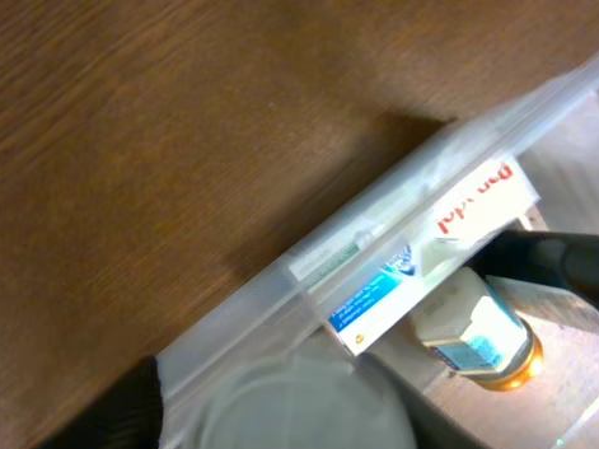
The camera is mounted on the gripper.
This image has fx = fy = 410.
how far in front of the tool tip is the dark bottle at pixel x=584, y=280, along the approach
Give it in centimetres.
Around 7.3 centimetres to go.

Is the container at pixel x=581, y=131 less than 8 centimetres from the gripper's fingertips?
no

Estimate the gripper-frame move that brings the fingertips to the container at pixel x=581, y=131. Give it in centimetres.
Move the gripper 13.7 centimetres to the right, 3.3 centimetres up and 10.6 centimetres forward.

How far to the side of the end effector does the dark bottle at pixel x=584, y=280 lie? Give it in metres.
That's 0.134 metres to the right.

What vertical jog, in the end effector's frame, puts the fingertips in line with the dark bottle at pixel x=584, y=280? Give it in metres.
Move 0.021 metres down.

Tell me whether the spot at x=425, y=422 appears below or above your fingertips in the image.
In the image, the spot at x=425, y=422 is below the fingertips.

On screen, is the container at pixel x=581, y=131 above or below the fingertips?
The container at pixel x=581, y=131 appears above the fingertips in the photo.

